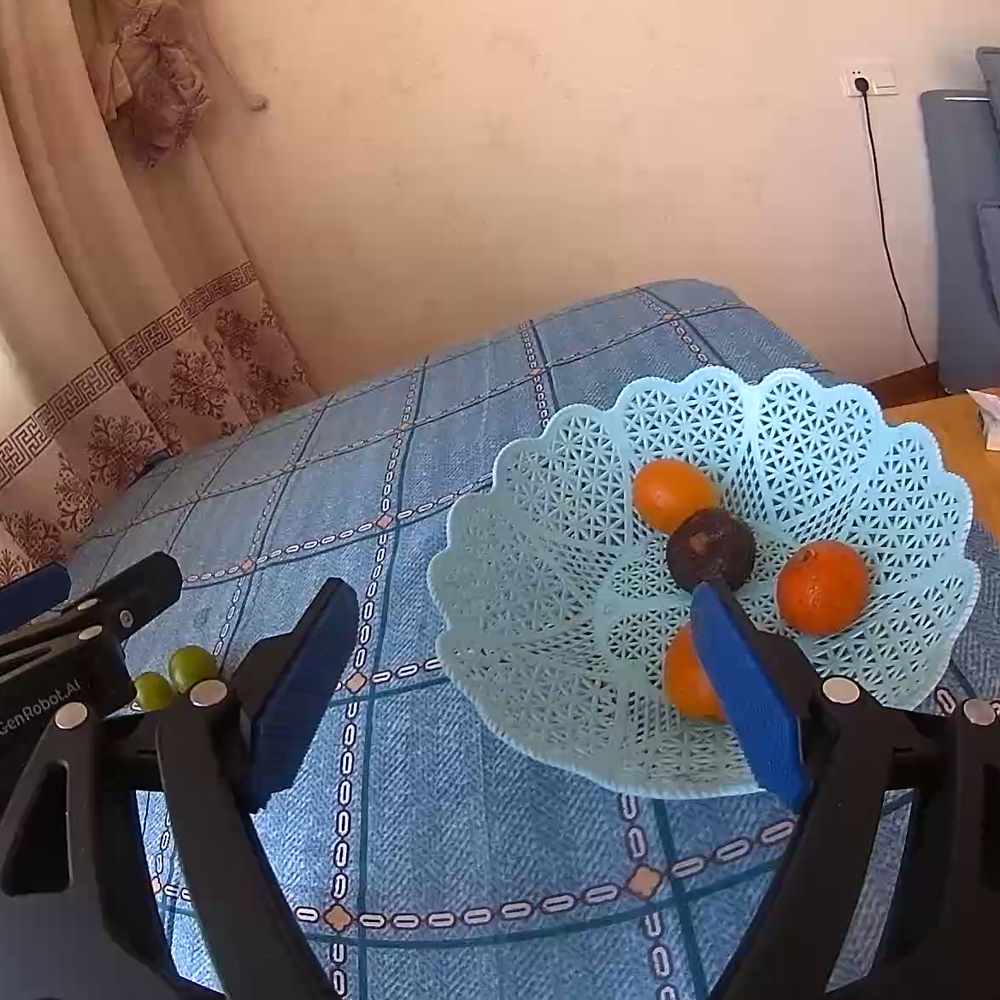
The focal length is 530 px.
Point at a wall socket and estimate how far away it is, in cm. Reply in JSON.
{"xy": [879, 75], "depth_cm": 79.1}
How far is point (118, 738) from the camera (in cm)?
5.8
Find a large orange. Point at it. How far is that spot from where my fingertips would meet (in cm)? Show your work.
Where the fingertips would meet: pixel (524, 594), depth: about 12.9 cm
Large orange: pixel (670, 492), depth: about 23.6 cm
Ahead = object depth - fingertip depth = 23.6 - 12.9 = 10.7 cm
Right of the fingertips: about 6.8 cm
Down from the fingertips: about -1.7 cm
Straight-line distance = sqrt(ahead^2 + right^2 + down^2) = sqrt(10.7^2 + 6.8^2 + (-1.7)^2) = 12.8 cm
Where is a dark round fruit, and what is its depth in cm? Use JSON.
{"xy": [713, 546], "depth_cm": 20.3}
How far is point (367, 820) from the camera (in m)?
0.181
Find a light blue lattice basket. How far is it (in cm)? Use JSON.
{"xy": [561, 604], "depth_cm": 22.9}
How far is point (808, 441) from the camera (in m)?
0.233
